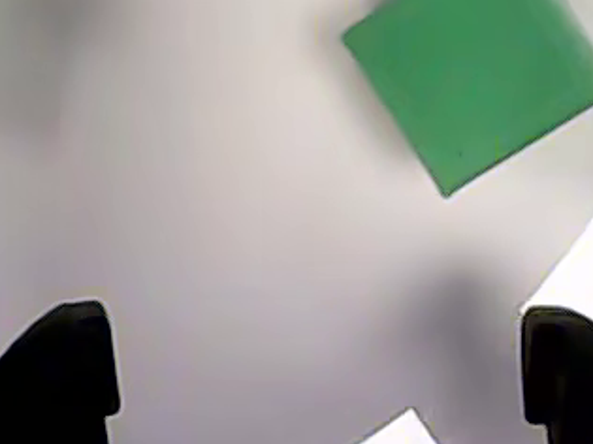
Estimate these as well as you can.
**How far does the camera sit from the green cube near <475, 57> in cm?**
About 11.8 cm

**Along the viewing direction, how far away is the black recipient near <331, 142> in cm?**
I'd need a view that shows the black recipient, and this one doesn't.

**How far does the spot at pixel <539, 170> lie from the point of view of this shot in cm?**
About 13.6 cm

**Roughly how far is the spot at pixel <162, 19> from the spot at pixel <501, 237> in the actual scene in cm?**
About 5.5 cm

